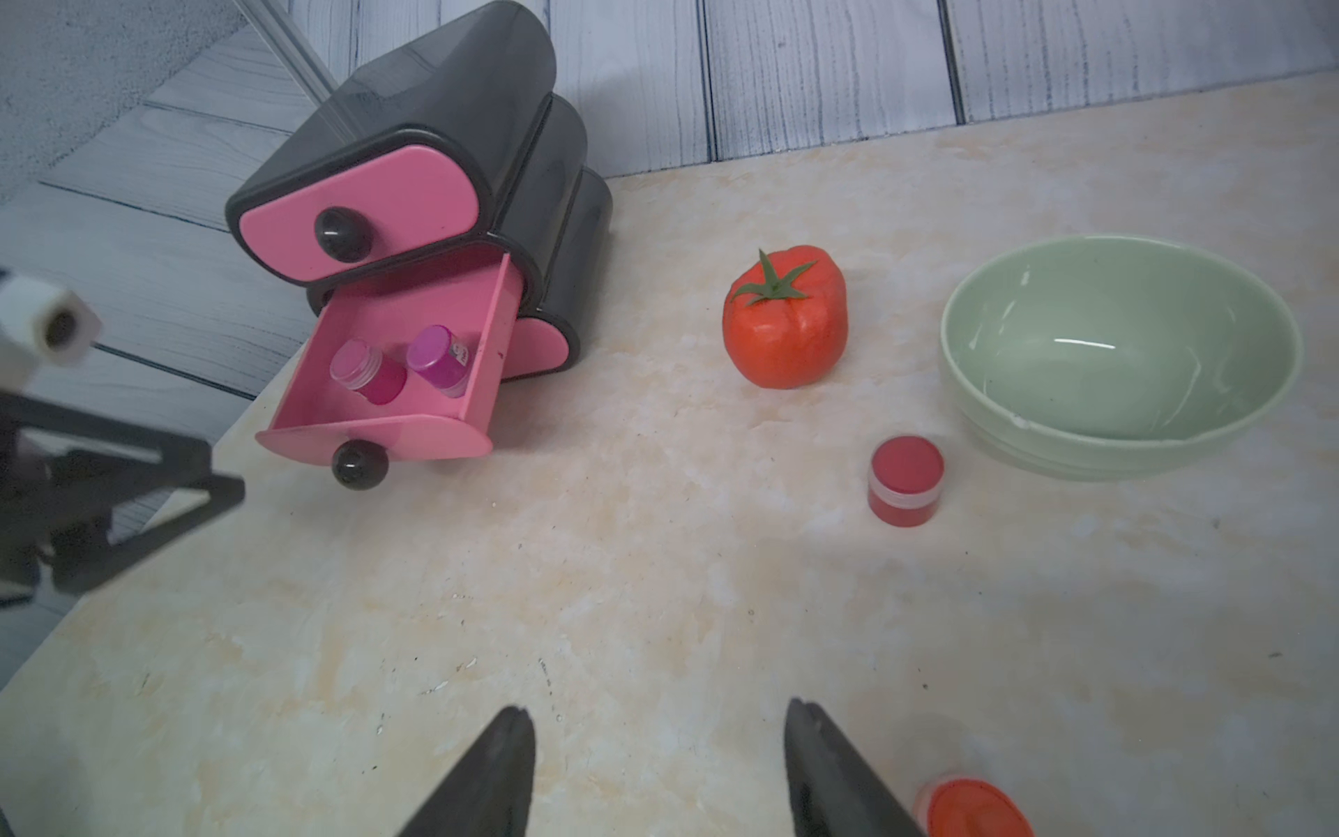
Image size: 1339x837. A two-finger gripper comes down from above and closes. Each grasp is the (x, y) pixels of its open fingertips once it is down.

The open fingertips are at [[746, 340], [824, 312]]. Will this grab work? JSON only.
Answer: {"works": false, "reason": "too_narrow"}

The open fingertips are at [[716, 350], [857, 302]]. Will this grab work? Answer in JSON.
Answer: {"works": true}

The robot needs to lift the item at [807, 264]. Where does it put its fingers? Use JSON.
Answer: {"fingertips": [[712, 340], [862, 308]]}

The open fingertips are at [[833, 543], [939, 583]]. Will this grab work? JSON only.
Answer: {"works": false, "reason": "misses"}

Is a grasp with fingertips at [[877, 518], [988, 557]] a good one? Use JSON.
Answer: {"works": false, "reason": "finger_hits_object"}

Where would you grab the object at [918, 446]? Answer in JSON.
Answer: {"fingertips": [[847, 481], [964, 504]]}

